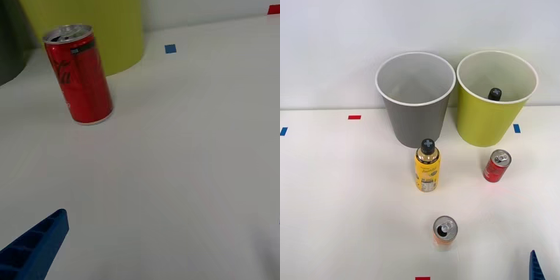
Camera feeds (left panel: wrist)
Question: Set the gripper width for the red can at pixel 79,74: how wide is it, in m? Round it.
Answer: 0.05 metres.

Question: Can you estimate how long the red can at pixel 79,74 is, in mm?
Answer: 113 millimetres.

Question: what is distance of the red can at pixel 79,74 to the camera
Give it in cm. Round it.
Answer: 30 centimetres.

